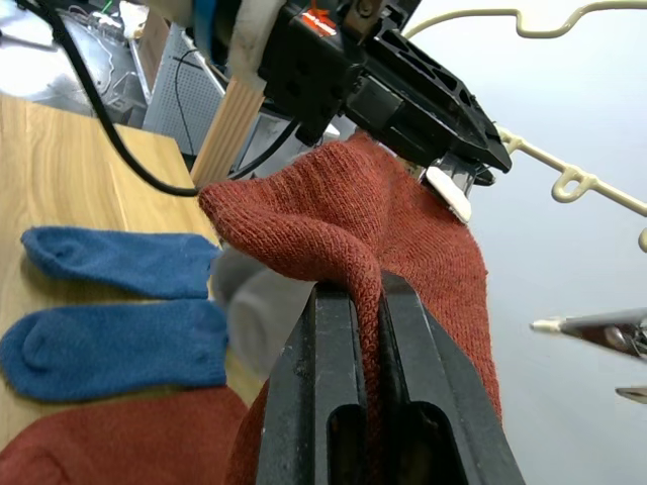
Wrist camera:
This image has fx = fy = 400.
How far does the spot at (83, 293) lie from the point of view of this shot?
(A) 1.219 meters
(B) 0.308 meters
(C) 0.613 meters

B

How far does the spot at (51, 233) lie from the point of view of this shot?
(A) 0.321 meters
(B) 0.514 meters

A

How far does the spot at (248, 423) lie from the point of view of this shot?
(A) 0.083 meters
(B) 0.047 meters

A

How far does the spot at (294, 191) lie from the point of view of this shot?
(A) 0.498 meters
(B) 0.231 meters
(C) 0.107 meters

C

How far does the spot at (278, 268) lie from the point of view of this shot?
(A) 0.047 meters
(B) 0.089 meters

B

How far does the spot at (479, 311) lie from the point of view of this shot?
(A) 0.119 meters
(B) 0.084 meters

A

